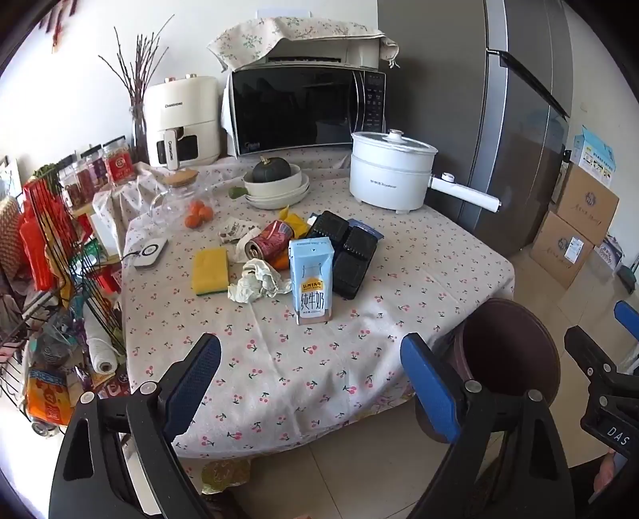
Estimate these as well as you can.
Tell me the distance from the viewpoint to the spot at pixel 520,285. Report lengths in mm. About 788 millimetres
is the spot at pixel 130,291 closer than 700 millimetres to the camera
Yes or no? Yes
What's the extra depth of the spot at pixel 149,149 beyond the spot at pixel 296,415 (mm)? About 307 millimetres
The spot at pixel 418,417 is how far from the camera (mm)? About 474 millimetres
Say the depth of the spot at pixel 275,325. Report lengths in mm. About 340 millimetres
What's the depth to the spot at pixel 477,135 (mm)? About 514 millimetres
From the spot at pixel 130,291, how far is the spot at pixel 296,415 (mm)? About 376 millimetres
